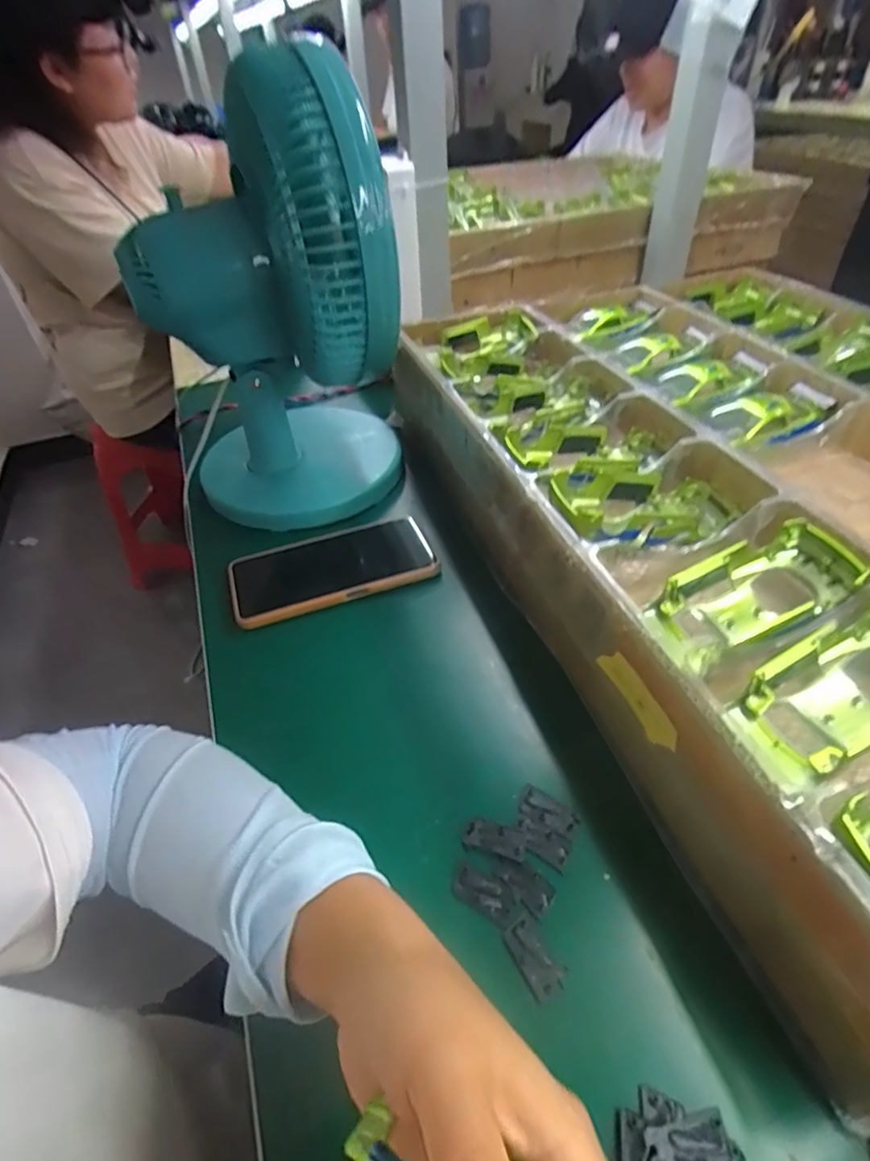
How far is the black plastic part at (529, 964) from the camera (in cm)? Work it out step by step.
Endpoints: (511, 925), (555, 993)
Physical span ≈ 3.9 cm
Span in the image = √((555 − 511)² + (993 − 925)²) = 81 px
Focal length ≈ 590 px
Distance = focal length × physical span ÷ span in the image = 590 × 3.9 ÷ 81 = 28.4 cm
